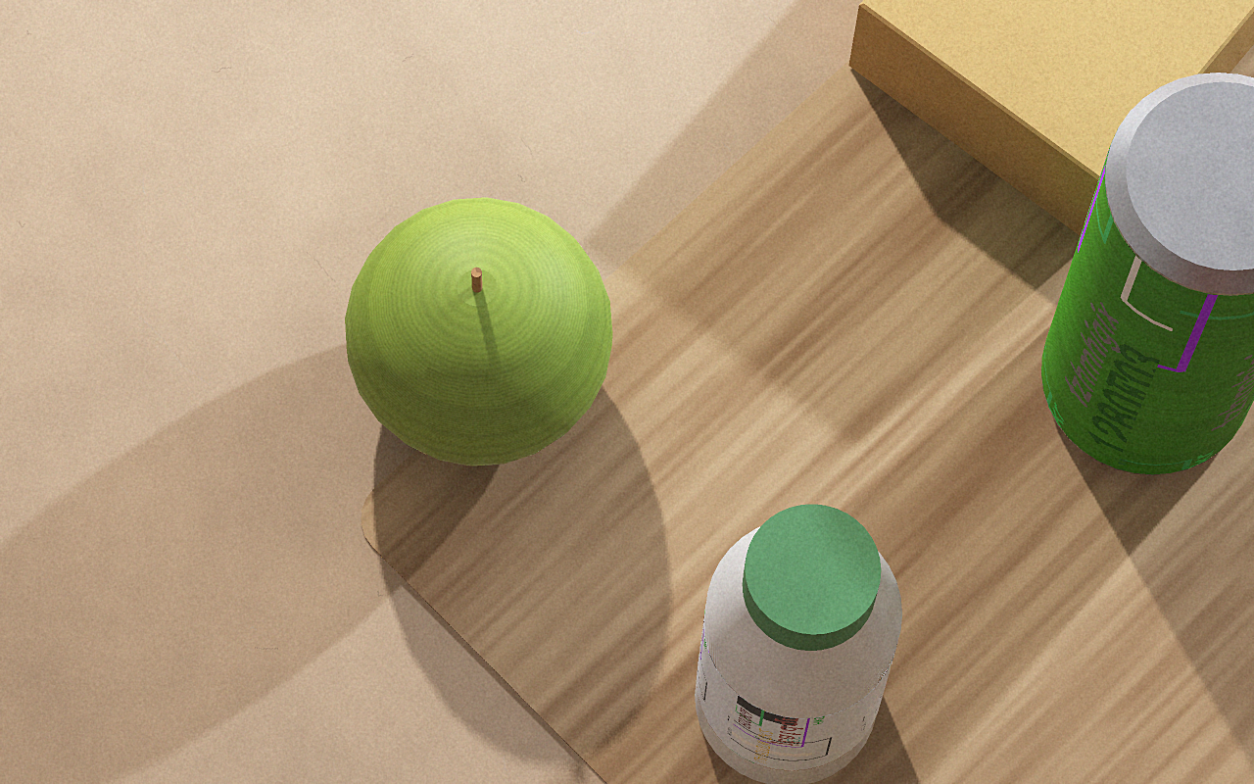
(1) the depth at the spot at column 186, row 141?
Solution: approximately 41.9 inches
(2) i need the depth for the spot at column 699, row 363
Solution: approximately 41.2 inches
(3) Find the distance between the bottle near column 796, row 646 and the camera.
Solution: approximately 36.3 inches
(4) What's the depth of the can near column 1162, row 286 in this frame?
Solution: approximately 36.3 inches
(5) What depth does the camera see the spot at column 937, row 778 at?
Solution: approximately 39.8 inches
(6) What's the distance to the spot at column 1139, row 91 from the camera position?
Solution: approximately 40.6 inches
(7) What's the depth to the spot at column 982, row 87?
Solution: approximately 40.5 inches
